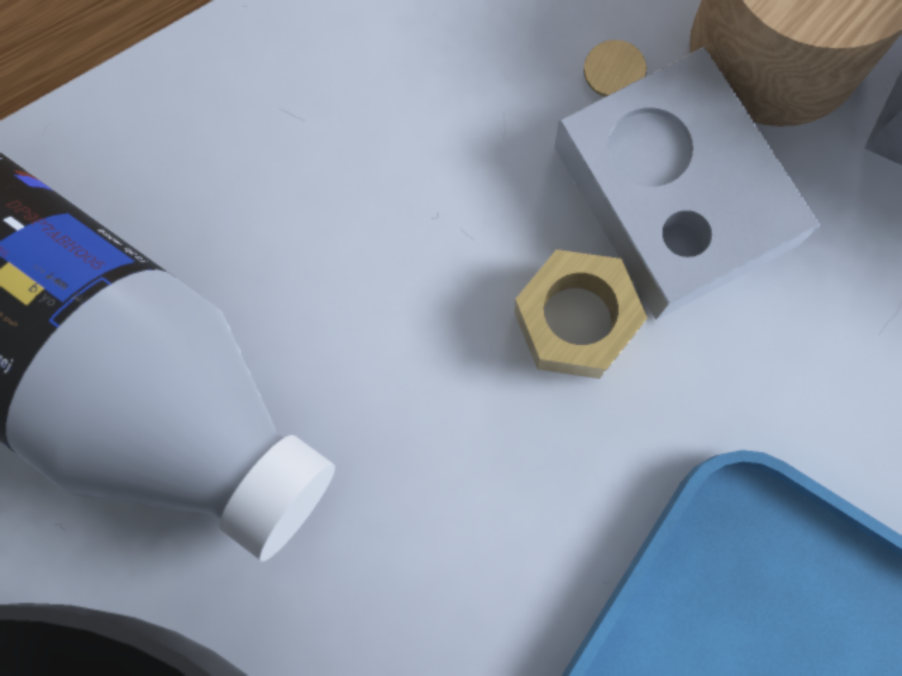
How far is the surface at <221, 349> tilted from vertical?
approximately 20 deg
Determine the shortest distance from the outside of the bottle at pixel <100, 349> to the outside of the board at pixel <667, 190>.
approximately 10.1 cm
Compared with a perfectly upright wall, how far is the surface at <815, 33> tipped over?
approximately 90 deg
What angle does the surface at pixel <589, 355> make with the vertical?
approximately 90 deg
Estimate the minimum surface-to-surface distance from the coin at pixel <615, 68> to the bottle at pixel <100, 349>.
approximately 13.3 cm
